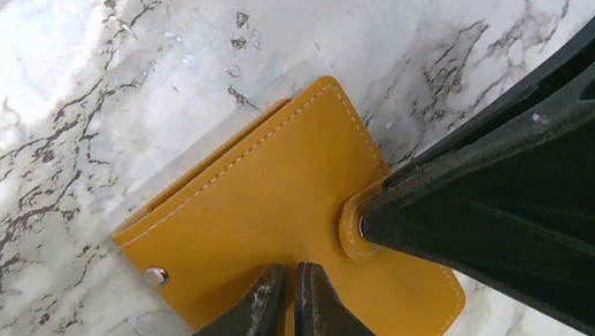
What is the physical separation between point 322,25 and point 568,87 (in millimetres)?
88

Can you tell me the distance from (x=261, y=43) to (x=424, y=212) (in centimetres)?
7.4

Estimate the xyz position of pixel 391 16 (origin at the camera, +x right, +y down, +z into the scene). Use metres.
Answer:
(0.034, -0.054, 0.182)

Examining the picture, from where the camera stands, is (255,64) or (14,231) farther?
(255,64)

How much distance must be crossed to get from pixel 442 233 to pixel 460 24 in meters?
0.099

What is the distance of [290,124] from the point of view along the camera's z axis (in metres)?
0.149

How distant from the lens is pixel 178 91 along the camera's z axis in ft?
0.494

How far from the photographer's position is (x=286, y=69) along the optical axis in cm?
16.6

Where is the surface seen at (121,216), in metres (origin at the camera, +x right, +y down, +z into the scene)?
(-0.051, 0.014, 0.144)

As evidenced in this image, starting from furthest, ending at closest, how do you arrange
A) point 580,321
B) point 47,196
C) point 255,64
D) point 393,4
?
point 393,4 → point 255,64 → point 47,196 → point 580,321

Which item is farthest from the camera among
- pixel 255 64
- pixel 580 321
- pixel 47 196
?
pixel 255 64

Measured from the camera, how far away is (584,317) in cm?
11.5

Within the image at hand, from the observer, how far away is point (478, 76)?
0.203 metres

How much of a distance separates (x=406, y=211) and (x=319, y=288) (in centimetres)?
3.7

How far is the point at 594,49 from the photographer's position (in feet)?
0.368

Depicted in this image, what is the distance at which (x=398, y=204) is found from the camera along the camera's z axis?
0.138 m

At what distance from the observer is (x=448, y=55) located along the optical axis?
7.68 inches

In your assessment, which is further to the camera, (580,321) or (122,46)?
(122,46)

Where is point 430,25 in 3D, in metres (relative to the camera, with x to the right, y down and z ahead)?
(0.050, -0.053, 0.191)

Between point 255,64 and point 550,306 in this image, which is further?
point 255,64

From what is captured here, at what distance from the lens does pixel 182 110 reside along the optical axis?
0.496 ft

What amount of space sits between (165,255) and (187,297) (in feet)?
0.047

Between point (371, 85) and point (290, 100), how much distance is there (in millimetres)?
34
